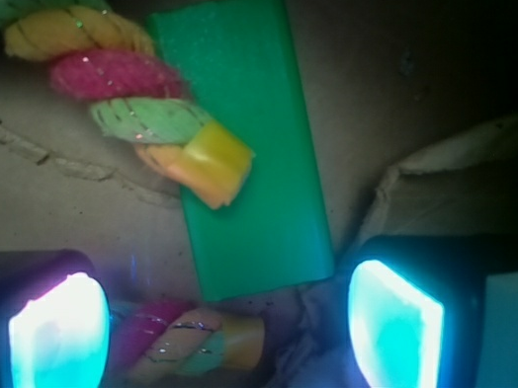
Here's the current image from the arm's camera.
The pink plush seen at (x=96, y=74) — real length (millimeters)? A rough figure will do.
21 mm

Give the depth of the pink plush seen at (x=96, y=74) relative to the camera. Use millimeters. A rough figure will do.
50 mm

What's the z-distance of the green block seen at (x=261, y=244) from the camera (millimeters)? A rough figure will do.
65 mm

